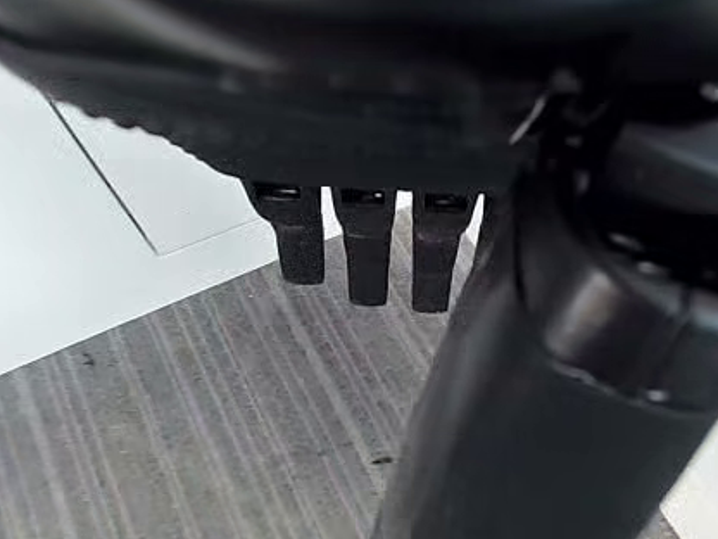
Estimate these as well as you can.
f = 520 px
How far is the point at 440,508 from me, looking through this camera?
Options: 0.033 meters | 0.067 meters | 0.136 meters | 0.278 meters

0.067 meters

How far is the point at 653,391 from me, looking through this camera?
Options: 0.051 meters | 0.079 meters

0.051 meters

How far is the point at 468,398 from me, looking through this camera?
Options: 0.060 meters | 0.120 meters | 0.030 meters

0.060 meters

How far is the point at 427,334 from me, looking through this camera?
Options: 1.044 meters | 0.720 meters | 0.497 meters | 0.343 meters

0.720 meters

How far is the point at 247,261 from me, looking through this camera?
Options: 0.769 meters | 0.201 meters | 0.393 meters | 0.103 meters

0.769 meters

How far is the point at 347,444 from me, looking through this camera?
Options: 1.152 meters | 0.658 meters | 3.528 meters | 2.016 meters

0.658 meters

